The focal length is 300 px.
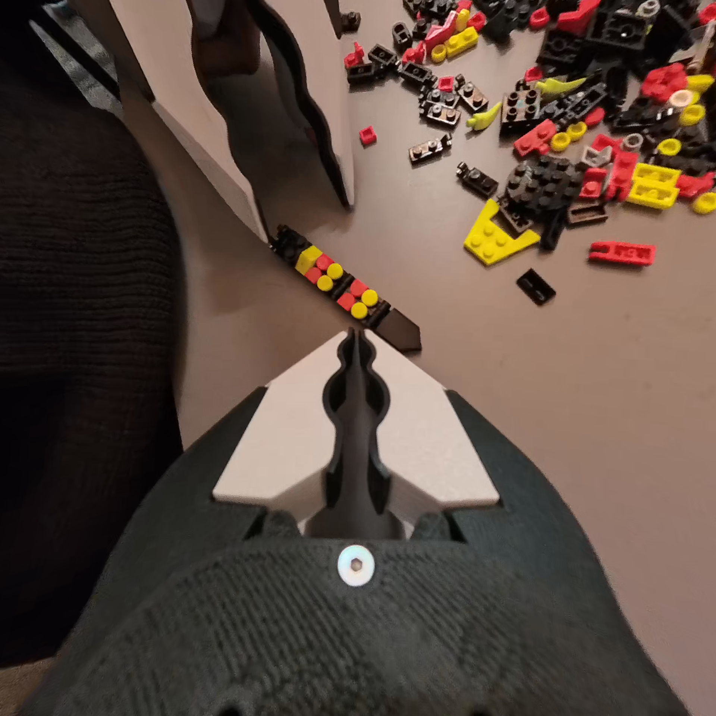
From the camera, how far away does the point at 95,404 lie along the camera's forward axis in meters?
0.15

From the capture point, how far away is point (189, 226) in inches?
7.63

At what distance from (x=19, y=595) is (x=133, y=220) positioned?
0.20 meters

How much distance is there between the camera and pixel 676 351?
0.406 ft

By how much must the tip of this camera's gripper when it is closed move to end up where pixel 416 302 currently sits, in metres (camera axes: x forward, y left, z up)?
(0.000, -0.030, 0.014)

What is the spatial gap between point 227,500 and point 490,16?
25.6cm

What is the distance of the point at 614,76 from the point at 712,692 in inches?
9.91

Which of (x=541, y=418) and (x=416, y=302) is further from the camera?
(x=416, y=302)

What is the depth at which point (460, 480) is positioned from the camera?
0.222 feet

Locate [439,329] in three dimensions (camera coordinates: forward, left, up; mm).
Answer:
(148, -40, 14)

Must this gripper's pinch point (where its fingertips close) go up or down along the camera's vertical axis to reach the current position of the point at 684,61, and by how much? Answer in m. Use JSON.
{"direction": "up", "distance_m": 0.118}

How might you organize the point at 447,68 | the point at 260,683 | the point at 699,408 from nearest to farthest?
the point at 260,683
the point at 699,408
the point at 447,68

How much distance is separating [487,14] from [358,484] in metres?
0.26

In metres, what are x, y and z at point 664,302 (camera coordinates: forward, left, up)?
(0.127, -0.130, 0.024)

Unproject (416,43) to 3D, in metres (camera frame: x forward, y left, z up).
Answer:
(0.173, -0.034, 0.181)

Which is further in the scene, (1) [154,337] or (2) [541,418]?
(1) [154,337]

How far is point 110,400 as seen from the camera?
0.512 feet

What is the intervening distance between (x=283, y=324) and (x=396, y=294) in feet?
0.21

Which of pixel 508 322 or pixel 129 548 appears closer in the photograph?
pixel 129 548

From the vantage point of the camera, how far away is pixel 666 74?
13.5 centimetres

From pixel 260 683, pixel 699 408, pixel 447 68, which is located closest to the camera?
pixel 260 683

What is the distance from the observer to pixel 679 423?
0.12m

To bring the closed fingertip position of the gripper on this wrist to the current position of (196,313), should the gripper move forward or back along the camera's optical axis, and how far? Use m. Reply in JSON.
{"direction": "forward", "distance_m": 0.031}

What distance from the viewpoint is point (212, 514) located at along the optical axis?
0.06 metres

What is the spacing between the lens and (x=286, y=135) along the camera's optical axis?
0.18m

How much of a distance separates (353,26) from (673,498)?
29.2cm

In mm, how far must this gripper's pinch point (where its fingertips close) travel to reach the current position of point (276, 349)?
49
